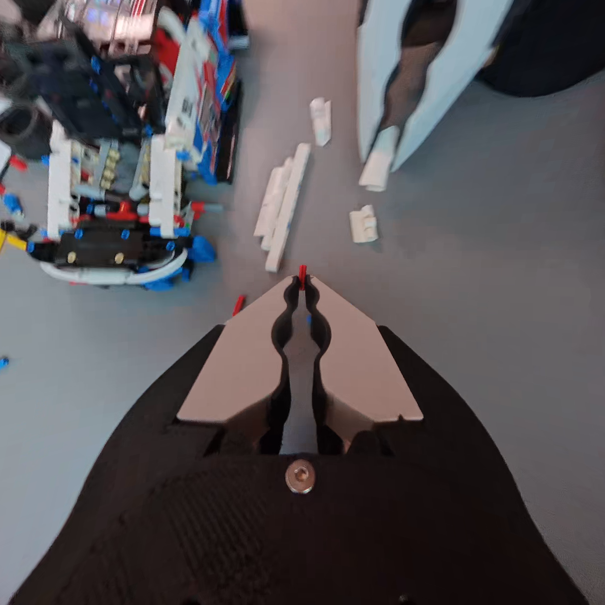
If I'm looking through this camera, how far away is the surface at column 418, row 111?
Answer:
About 6 in
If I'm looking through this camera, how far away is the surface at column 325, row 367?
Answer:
About 3 in
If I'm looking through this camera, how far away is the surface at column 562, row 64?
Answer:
About 7 in
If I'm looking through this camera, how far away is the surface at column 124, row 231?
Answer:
About 6 in
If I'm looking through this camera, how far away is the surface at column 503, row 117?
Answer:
About 7 in
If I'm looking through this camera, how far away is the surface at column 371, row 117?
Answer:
About 6 in
